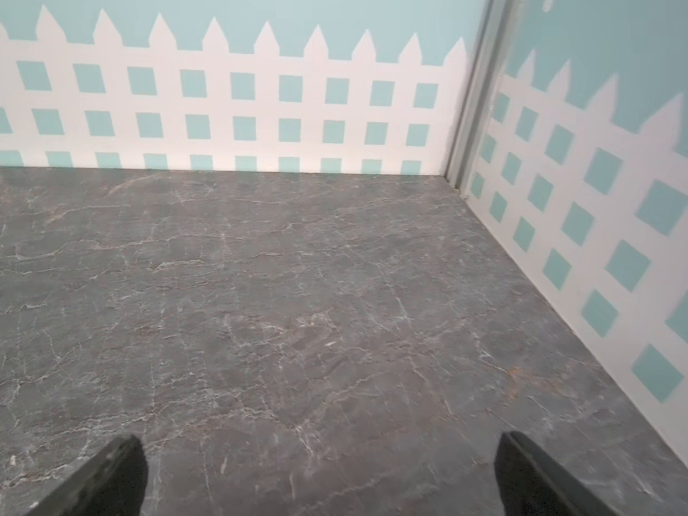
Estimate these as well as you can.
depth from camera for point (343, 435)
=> Looks like 8.5 in.
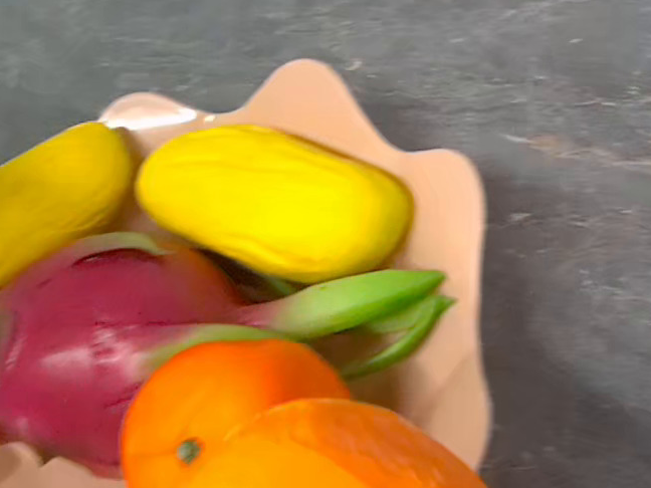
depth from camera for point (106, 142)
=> Looks like 12.2 in.
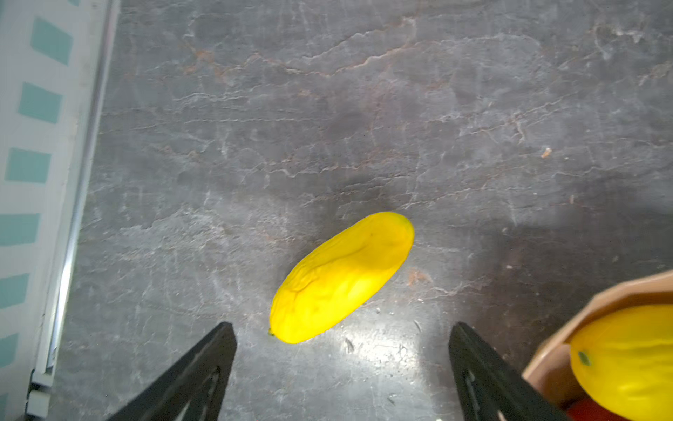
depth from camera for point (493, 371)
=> Looks like 2.7 in.
